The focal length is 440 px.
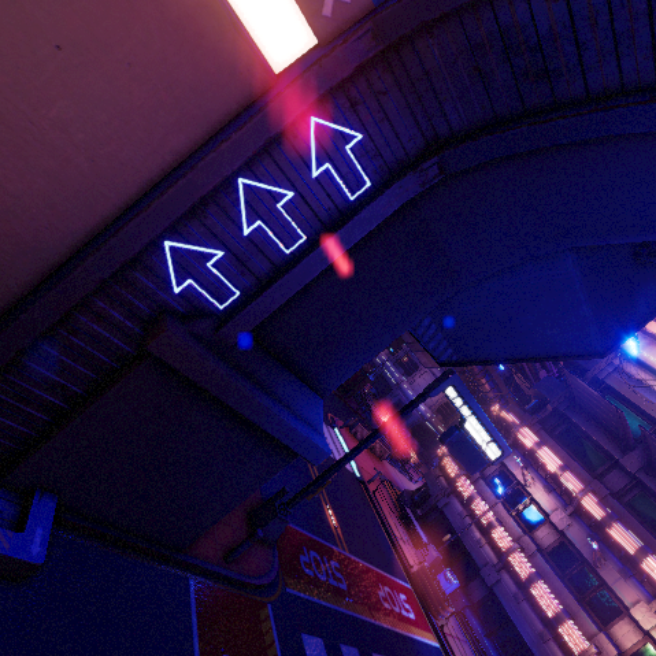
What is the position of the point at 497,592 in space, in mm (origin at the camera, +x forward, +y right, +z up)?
(21736, 8748, -13543)

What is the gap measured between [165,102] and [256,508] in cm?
1073

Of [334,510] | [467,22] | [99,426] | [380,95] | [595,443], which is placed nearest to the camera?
[467,22]

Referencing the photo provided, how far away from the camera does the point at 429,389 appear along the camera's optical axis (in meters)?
12.2

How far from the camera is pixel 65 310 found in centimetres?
660

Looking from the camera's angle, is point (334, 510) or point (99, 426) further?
point (334, 510)

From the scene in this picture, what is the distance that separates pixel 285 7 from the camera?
20.9ft

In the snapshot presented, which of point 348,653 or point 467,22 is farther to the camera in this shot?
point 348,653

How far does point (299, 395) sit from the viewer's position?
350 inches

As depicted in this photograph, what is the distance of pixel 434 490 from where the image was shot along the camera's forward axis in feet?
87.9

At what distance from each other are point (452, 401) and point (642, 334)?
1861 cm

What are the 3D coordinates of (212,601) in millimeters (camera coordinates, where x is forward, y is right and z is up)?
(9736, -2461, -5968)

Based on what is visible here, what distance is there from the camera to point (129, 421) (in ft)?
25.2

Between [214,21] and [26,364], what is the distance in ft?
18.6

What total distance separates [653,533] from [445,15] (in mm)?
24312

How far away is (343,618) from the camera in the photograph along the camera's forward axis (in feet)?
44.5

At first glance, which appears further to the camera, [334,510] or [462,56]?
[334,510]

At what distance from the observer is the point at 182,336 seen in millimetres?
6992

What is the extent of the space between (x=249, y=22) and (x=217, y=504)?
8676 mm

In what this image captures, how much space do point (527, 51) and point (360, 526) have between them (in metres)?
19.8

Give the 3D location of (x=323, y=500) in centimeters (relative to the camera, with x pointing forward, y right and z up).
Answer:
(1898, -11, -747)

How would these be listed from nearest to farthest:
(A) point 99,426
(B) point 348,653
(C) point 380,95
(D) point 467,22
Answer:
1. (D) point 467,22
2. (C) point 380,95
3. (A) point 99,426
4. (B) point 348,653

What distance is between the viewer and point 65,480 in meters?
7.86
